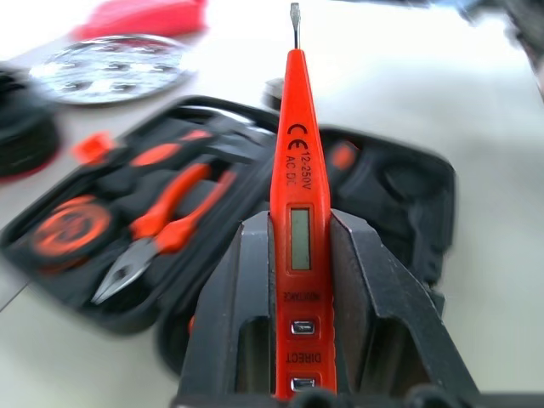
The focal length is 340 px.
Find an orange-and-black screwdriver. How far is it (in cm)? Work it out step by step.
Pixel: (299, 191)
Edge pixels: (271, 201), (330, 200)
Span in pixels = √((330 - 271)² + (201 - 200)²) = 59 px
Real span ≈ 1.7 cm
Depth = focal length × real span / span in pixels = 340 × 1.7 / 59 = 9.8 cm
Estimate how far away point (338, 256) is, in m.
0.08
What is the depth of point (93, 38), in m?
0.55
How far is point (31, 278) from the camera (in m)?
0.22
